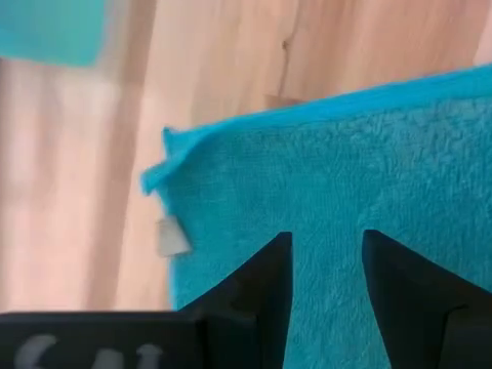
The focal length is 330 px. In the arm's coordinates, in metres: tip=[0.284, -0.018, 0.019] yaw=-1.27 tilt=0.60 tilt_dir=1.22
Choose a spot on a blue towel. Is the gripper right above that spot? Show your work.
Blue towel: at (461, 160)
Spot straight below the gripper: (353, 234)
Gap right in the image ≈ 0.039 m
Gap up in the image ≈ 0.029 m
Image right, in the arm's axes = (cos(yaw), sin(yaw)) = (cos(-1.27), sin(-1.27)) = (0.296, -0.955)
Image up, in the arm's axes = (-sin(yaw), cos(yaw)) = (0.955, 0.296)
Move = gap right × image right + gap up × image up = 0.039 × (0.296, -0.955) + 0.029 × (0.955, 0.296) = (0.039, -0.029) m
Goal = tip + move = (0.284, -0.018) + (0.039, -0.029) = (0.323, -0.047) m
Length of the move = √(0.039² + (-0.029)²) = 0.049 m
Lined up (within 0.02 m)? 0.049 ≥ 0.02, so no
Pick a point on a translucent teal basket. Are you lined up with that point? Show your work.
Translucent teal basket: at (47, 31)
Spot straight below the gripper: (353, 234)
Gap right in the image ≈ -0.173 m
Gap up in the image ≈ 0.110 m
Image right, in the arm's axes = (cos(yaw), sin(yaw)) = (cos(-1.27), sin(-1.27)) = (0.296, -0.955)
Image up, in the arm's axes = (-sin(yaw), cos(yaw)) = (0.955, 0.296)
Move = gap right × image right + gap up × image up = -0.173 × (0.296, -0.955) + 0.110 × (0.955, 0.296) = (0.054, 0.198) m
Goal = tip + move = (0.284, -0.018) + (0.054, 0.198) = (0.338, 0.180) m
Length of the move = √(0.054² + 0.198²) = 0.205 m
Lined up (within 0.02 m)? 0.205 ≥ 0.02, so no
